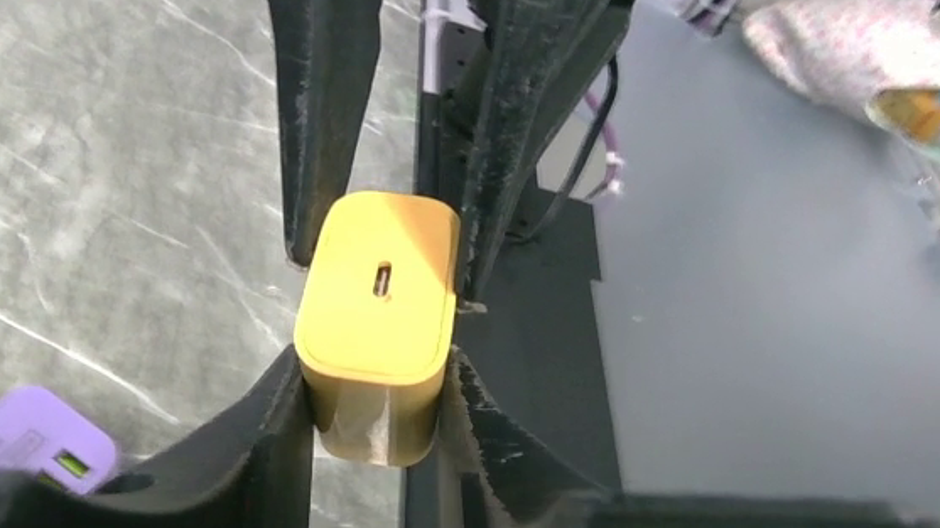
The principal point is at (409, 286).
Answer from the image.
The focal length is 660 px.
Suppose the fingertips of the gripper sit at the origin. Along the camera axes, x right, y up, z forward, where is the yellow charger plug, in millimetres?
(1, 15, -31)
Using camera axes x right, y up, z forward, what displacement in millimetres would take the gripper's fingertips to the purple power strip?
(-131, -35, 88)
